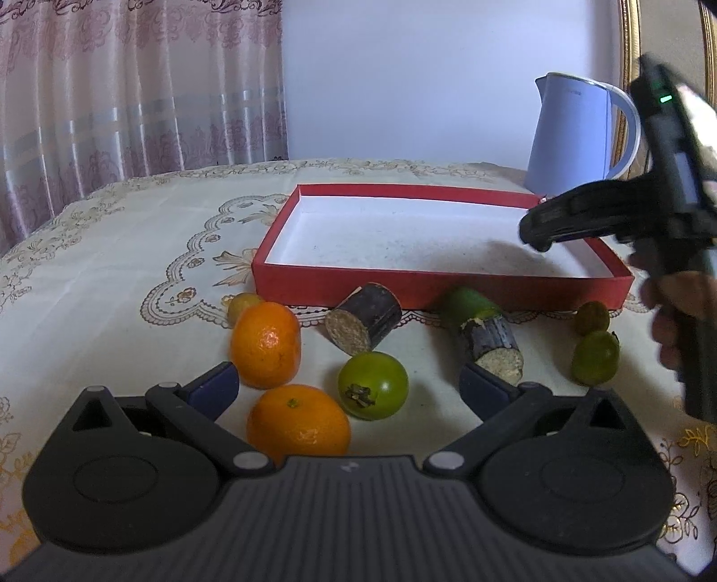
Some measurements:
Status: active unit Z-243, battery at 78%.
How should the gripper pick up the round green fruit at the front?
Close the fingers gently around its sides so the skin isn't bruised.
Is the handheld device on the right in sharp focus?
No, it looks blurry.
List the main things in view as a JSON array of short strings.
["orange fruits", "green fruits", "short pieces of cut branch", "shallow tray", "jug", "tablecloth", "curtain", "black gripper", "handheld device"]
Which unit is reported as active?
Z-243
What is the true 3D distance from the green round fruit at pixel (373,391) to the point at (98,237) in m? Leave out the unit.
0.41
